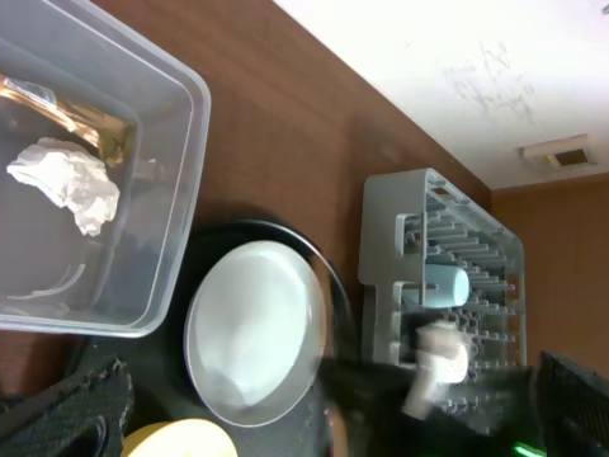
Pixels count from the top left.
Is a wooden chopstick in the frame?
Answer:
No.
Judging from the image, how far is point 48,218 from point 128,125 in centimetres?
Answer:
9.5 cm.
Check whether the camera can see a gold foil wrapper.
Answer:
Yes.
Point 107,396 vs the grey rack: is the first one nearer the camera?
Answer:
Yes.
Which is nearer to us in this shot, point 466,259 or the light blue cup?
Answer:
The light blue cup.
